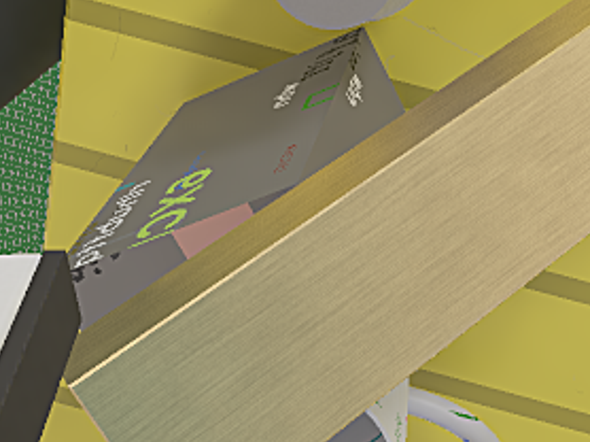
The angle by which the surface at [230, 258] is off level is 90°.
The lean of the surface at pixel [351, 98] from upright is 0°.
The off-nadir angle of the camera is 32°.
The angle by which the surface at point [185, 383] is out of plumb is 52°.
